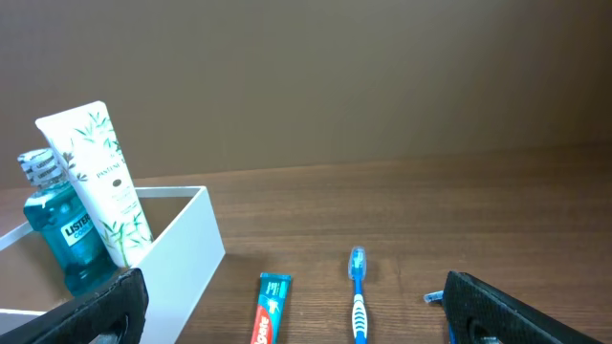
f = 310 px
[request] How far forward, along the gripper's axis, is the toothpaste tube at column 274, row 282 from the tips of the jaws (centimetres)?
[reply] Around 18.3 cm
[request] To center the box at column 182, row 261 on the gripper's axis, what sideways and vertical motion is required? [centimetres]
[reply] Left by 12.2 cm; down by 13.9 cm
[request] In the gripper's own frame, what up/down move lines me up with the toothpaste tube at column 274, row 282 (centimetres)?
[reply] Down by 17.8 cm
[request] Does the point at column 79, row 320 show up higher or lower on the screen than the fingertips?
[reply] Lower
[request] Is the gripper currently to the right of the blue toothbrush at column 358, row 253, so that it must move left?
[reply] No
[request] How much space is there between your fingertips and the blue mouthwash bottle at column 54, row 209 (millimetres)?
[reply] Around 337 mm
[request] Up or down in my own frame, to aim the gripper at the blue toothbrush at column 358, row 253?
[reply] Down
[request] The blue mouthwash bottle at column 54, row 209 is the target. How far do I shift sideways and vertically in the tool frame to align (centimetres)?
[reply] Left by 25.7 cm; down by 9.6 cm
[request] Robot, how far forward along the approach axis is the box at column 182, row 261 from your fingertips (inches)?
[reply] Around 6.7 in
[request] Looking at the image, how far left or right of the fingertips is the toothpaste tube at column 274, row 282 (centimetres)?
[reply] Left by 3.2 cm
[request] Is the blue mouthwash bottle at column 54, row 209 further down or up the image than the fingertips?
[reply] Up
